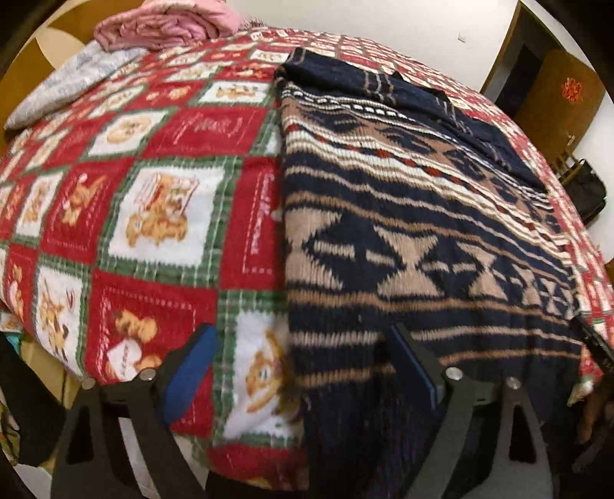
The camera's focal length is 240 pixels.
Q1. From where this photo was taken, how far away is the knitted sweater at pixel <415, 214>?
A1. 141 mm.

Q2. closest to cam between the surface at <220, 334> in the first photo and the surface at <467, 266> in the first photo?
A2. The surface at <220, 334> in the first photo.

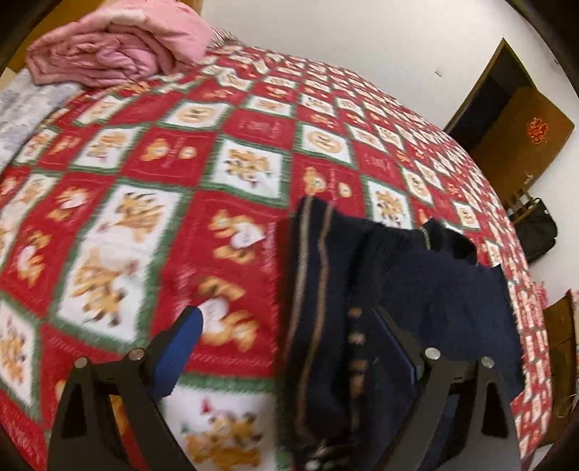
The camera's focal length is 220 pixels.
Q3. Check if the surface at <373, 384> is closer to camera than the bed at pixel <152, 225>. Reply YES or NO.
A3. YES.

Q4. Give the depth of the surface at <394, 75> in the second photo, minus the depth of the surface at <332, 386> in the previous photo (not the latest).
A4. 1208 mm.

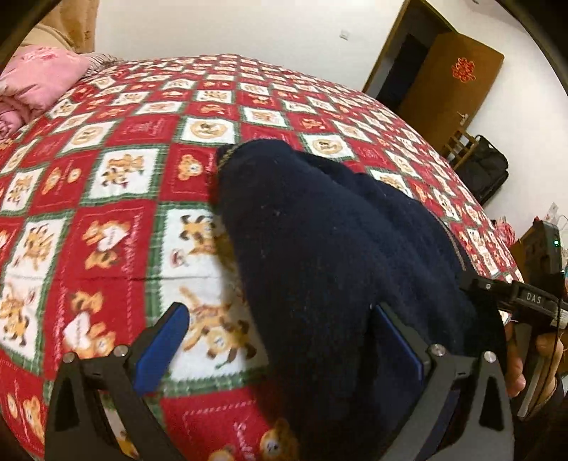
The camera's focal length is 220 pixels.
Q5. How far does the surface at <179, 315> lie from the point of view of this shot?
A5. 100 mm.

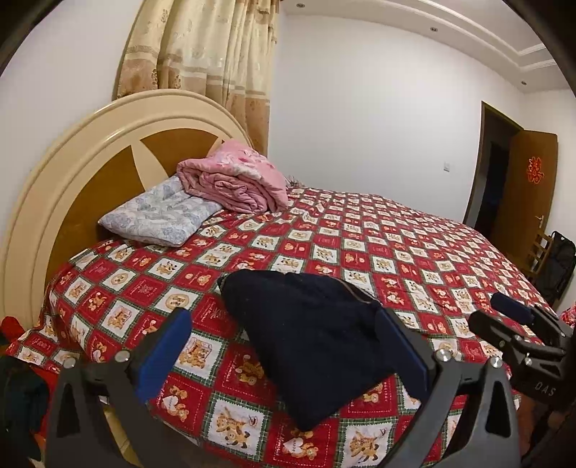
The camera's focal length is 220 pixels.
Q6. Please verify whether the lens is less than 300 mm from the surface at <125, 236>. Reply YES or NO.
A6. NO.

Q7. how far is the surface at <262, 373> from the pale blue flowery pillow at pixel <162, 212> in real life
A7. 642 mm.

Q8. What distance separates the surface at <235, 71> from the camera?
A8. 1086 mm.

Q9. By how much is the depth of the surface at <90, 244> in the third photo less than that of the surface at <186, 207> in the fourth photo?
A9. 669 mm.

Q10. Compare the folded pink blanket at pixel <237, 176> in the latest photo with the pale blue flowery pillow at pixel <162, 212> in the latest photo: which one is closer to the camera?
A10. The pale blue flowery pillow.

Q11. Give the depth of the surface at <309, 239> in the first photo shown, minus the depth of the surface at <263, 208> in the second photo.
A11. -97 mm.

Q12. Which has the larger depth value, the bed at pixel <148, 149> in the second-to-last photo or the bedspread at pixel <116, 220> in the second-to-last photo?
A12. The bed.

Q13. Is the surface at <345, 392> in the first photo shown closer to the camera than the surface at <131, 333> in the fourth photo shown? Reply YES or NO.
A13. YES.

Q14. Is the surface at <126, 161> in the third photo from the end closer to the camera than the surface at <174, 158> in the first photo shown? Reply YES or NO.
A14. NO.

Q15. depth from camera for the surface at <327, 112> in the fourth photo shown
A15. 1875 mm.

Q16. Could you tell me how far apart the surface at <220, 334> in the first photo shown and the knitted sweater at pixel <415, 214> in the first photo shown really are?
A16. 140 mm.

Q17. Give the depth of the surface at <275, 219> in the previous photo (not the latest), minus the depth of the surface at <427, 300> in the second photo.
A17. -51 mm.

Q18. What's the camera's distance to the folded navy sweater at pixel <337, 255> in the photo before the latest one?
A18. 113 mm.

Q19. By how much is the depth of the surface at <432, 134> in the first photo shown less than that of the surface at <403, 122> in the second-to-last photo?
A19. 515 mm.

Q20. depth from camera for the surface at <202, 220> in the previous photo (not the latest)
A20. 183 mm.

